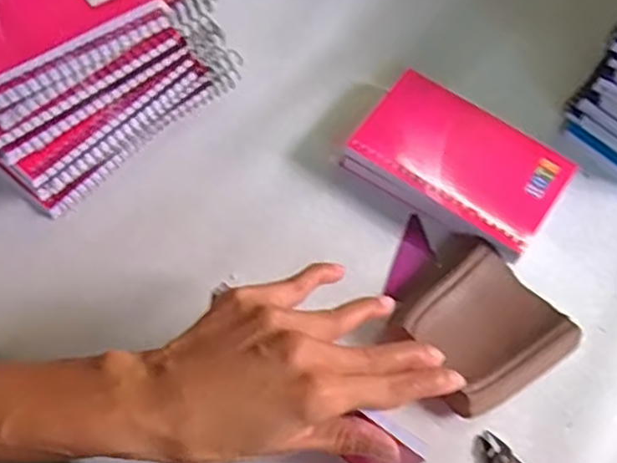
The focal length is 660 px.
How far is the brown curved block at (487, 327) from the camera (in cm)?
41.2
